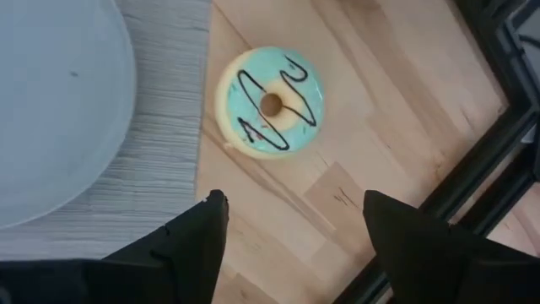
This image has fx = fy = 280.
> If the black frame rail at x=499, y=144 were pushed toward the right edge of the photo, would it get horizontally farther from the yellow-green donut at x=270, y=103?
yes
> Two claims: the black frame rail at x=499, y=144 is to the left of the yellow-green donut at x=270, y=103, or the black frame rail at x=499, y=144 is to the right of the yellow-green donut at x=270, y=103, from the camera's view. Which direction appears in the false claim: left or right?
left
